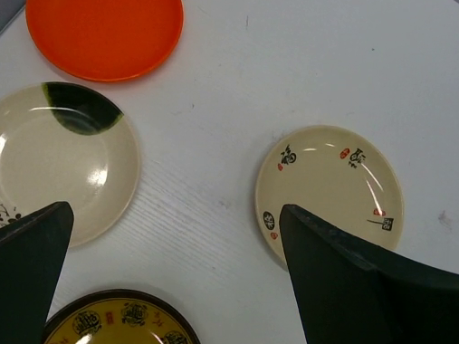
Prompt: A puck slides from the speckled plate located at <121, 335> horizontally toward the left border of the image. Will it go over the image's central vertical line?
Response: No.

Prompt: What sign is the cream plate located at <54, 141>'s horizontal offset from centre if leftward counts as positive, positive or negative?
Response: Positive.

